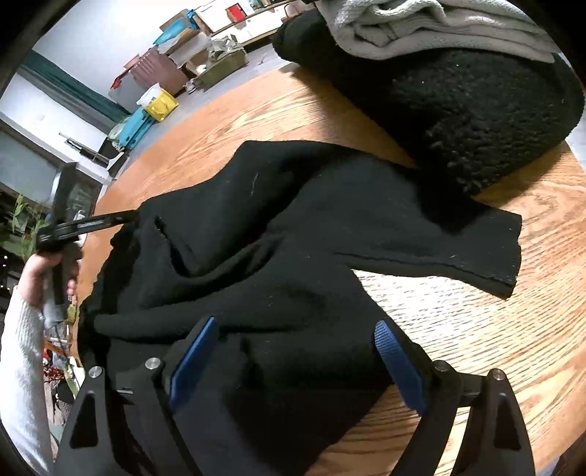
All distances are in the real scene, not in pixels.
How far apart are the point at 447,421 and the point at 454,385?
0.060 feet

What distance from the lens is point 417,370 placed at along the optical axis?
0.07 m

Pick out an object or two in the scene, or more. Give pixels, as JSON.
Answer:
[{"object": "grey sweater", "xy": [421, 26]}, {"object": "black fleece", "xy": [476, 109]}, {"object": "round wooden table", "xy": [476, 329]}, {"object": "black knit garment", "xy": [256, 234]}]

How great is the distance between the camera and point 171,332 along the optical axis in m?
0.15

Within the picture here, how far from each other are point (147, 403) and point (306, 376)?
0.351ft

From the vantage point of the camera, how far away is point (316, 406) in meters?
0.13

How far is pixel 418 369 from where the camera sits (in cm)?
6.5

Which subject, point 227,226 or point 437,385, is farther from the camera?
point 227,226

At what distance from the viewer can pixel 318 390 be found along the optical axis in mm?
133

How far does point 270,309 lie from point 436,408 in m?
0.12

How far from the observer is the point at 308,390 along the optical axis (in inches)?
5.26

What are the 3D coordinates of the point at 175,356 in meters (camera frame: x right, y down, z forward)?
(-0.048, 0.039, 0.075)

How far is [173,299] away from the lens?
6.77 inches

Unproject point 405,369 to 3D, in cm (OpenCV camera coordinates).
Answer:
(4.3, 4.3, 7.1)

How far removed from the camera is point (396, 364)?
80 millimetres
